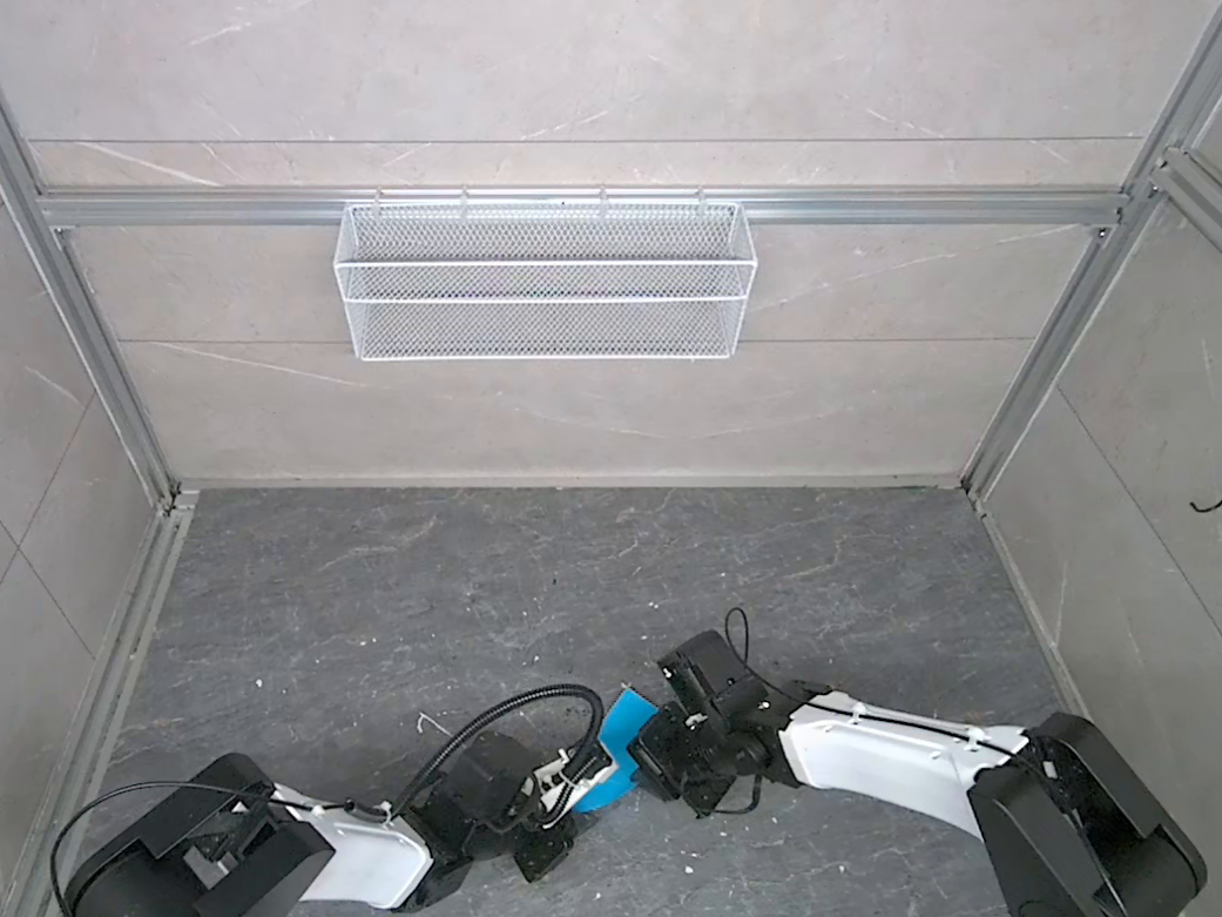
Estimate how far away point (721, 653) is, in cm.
75.2
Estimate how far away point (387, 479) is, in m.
1.266
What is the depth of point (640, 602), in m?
1.104
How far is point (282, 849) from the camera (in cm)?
48.5
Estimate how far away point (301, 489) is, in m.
1.237
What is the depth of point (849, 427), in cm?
120.0
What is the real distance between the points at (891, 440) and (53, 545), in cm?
110.9
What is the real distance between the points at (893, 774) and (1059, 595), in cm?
70.1
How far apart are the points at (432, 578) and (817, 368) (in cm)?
57.6
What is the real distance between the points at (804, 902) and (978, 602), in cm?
49.0
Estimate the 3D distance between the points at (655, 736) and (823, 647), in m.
0.335
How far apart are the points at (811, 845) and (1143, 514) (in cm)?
53.5
